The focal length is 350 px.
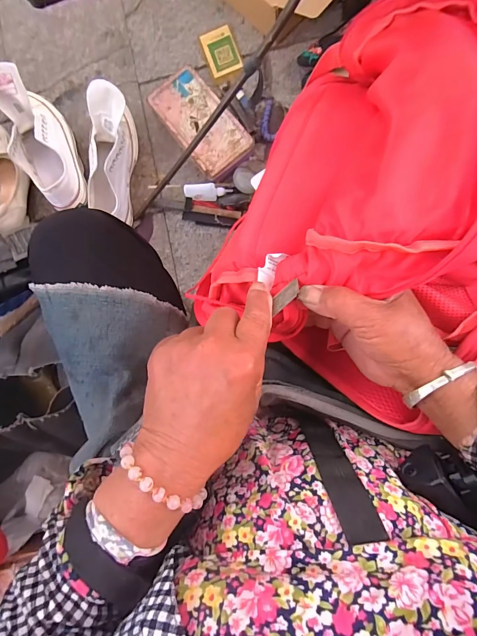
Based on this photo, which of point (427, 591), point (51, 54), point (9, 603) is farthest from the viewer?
point (51, 54)

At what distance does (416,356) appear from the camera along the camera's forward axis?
23.6 cm

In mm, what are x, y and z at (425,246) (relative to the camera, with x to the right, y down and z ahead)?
(119, -46, 221)

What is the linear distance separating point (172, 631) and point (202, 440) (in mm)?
92

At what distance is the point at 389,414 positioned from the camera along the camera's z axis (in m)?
0.287

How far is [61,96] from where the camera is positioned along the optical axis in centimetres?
75.6

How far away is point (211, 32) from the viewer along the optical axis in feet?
2.404

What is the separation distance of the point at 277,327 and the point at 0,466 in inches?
22.66

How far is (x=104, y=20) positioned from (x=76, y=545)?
975 mm

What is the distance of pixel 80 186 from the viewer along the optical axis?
672 mm

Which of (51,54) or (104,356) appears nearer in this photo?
(104,356)

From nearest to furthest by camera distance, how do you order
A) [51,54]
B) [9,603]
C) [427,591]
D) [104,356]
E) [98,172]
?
1. [427,591]
2. [9,603]
3. [104,356]
4. [98,172]
5. [51,54]

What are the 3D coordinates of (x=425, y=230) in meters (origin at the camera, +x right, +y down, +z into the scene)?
(0.122, -0.058, 0.226)

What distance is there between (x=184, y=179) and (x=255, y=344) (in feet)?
2.002

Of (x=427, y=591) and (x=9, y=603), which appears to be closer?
(x=427, y=591)

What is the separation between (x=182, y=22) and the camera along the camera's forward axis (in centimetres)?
74.1

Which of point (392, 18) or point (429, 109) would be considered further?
point (392, 18)

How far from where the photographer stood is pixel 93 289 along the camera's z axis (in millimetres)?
321

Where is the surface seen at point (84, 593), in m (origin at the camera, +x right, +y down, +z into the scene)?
(-0.091, 0.164, 0.205)

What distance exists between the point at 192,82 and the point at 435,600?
827 mm

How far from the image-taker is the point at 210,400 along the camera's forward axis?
20.9cm

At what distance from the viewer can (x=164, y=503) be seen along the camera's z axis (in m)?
0.205

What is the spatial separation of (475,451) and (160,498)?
8.06 inches
